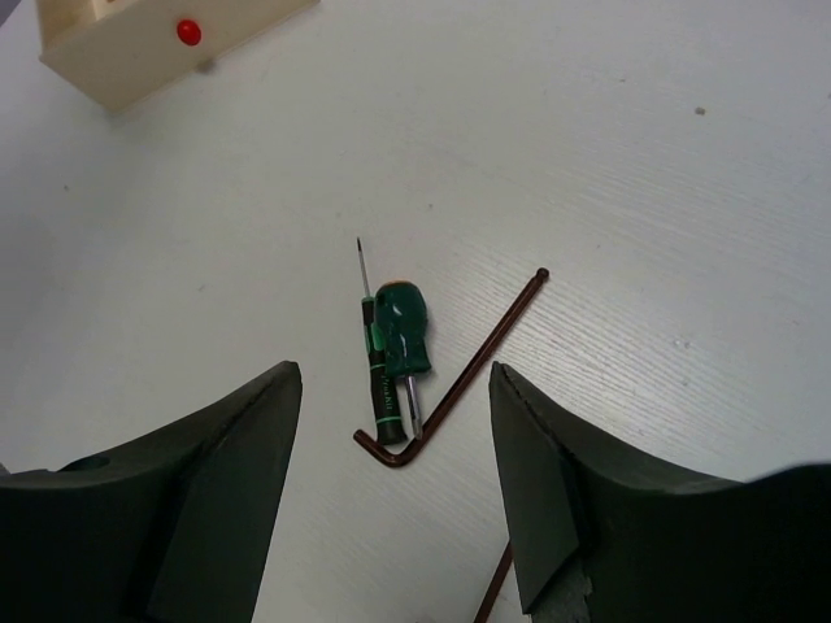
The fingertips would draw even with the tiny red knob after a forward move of 38 centimetres.
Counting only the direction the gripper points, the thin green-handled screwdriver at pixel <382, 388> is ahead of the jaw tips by 9 centimetres.
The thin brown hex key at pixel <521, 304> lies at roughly 32 centimetres from the camera.
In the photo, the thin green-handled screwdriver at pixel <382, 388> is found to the left of the gripper.
